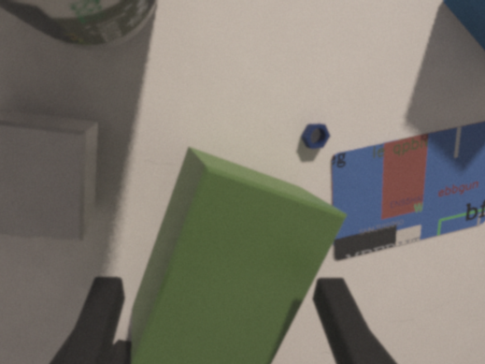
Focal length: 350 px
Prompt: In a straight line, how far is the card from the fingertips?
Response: 4.5 inches

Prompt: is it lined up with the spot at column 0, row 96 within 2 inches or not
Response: no

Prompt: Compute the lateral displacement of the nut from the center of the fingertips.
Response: right: 1.8 inches

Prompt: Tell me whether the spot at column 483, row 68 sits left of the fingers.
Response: no

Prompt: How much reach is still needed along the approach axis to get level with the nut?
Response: 2.2 inches

